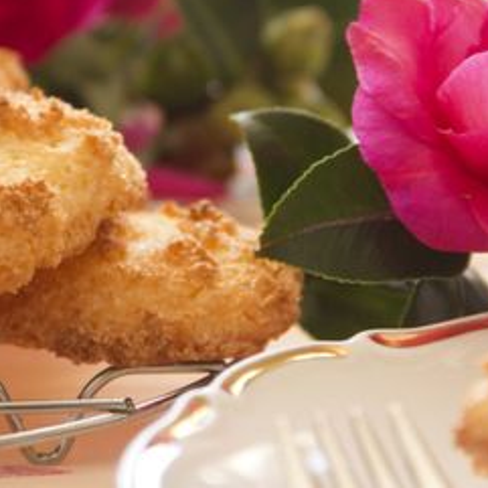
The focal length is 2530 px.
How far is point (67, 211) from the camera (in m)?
0.42
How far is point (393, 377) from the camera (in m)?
0.39
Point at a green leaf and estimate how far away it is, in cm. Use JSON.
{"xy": [349, 227], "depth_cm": 44.3}
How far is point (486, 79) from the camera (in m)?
0.43
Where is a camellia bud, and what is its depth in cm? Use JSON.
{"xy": [298, 43], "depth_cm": 65.3}
